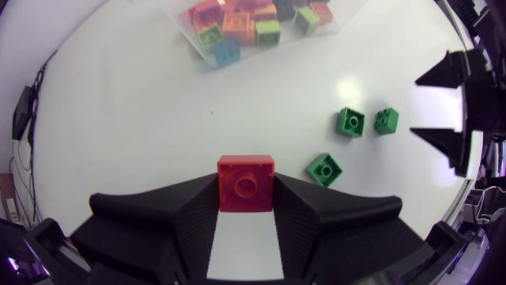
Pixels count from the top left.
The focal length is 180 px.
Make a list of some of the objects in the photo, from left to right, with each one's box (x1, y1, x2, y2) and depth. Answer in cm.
1. clear plastic bin: [159, 0, 368, 67]; 17.4 cm
2. green toy block: [198, 25, 223, 50]; 16.3 cm
3. blue toy block: [212, 38, 240, 66]; 20.3 cm
4. orange toy block: [221, 13, 250, 39]; 15.6 cm
5. green toy block: [255, 21, 281, 45]; 19.0 cm
6. orange toy block: [255, 3, 277, 21]; 15.1 cm
7. green toy block: [295, 6, 320, 35]; 18.2 cm
8. green toy block: [306, 153, 342, 188]; 19.8 cm
9. orange toy block: [309, 2, 333, 25]; 16.7 cm
10. green toy block: [336, 108, 364, 138]; 19.7 cm
11. green toy block: [374, 108, 399, 135]; 18.7 cm

